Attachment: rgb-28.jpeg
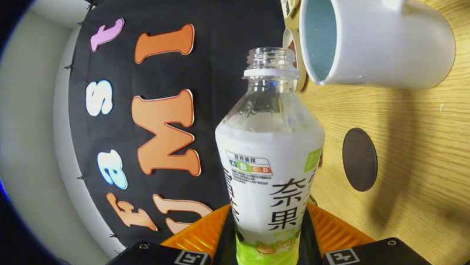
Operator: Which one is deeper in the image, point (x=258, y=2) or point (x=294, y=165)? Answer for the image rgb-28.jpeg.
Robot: Point (x=258, y=2)
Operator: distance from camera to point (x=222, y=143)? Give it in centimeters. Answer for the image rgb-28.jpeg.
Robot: 9.0 cm
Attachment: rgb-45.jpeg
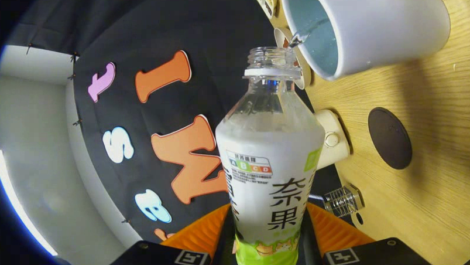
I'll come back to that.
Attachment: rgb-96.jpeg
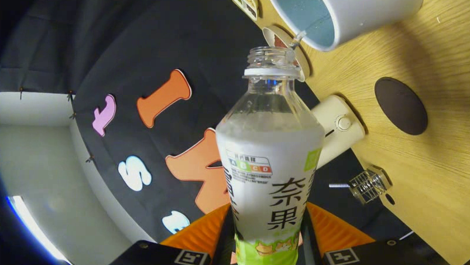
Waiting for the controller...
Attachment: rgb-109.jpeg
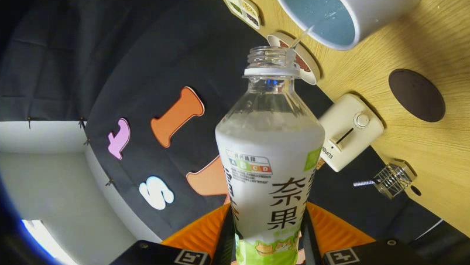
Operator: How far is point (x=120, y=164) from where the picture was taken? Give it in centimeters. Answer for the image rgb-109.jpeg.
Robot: 95.0 cm
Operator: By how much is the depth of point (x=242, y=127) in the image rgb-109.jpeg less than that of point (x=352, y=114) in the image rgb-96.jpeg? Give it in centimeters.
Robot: 22.2 cm
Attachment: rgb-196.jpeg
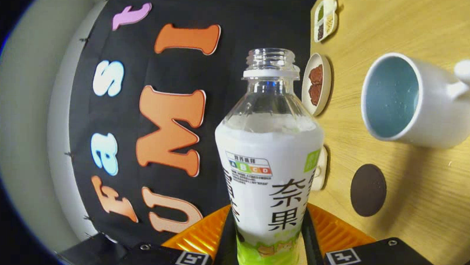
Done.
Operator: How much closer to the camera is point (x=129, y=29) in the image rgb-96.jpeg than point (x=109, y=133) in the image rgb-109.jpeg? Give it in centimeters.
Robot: 21.5 cm
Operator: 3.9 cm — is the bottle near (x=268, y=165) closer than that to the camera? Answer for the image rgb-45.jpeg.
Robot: No
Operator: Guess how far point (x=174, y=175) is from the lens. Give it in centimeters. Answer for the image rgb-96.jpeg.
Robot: 74.5 cm
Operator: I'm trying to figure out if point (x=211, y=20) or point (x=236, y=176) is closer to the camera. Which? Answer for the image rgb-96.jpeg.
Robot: Point (x=236, y=176)
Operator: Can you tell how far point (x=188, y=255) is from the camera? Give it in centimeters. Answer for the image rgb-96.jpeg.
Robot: 7.4 cm
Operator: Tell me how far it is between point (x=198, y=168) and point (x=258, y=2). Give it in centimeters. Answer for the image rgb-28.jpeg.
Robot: 71.6 cm
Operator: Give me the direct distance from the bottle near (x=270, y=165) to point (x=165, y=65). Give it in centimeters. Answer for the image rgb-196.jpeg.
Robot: 71.6 cm
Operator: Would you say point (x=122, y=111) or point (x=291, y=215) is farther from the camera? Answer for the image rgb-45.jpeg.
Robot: Point (x=122, y=111)
